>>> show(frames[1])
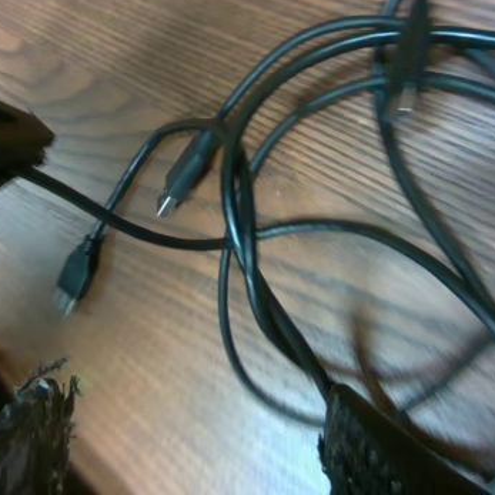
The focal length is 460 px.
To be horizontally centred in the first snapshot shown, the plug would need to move right.
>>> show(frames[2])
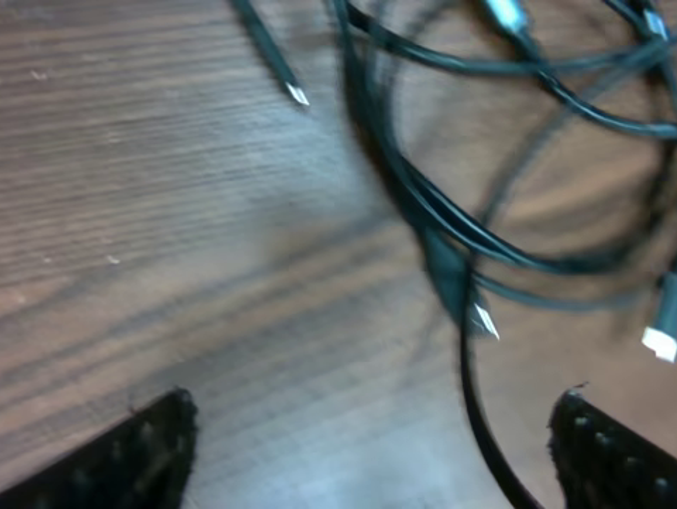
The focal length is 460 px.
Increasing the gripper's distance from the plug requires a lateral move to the left.
